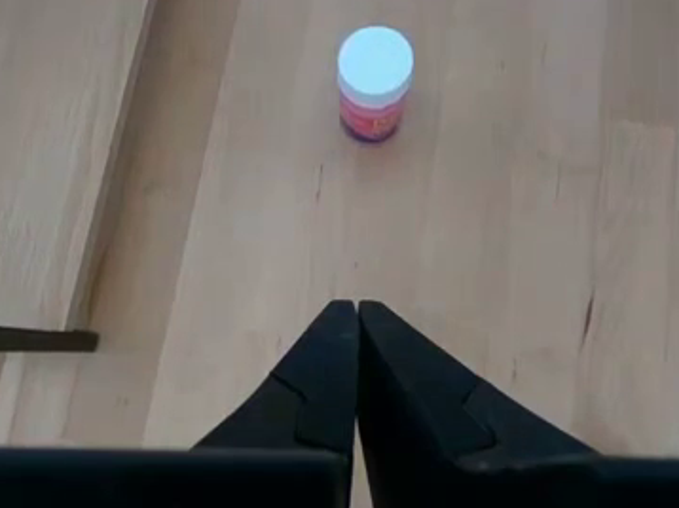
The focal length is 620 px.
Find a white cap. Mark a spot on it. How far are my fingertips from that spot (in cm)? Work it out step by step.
Where the fingertips would meet: at (356, 331), depth ~ 11.0 cm
White cap: at (376, 50), depth ~ 31.7 cm
Forward = object depth - fingertip depth = 31.7 - 11.0 = 20.7 cm
Right of the fingertips ~ 3.0 cm
Down from the fingertips ~ -10.9 cm
Distance = sqrt(forward**2 + right**2 + down**2) = sqrt(20.7**2 + 3.0**2 + (-10.9)**2) = 23.6 cm
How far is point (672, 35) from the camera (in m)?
0.384
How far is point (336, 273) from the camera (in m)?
0.368
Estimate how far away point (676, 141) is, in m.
0.368
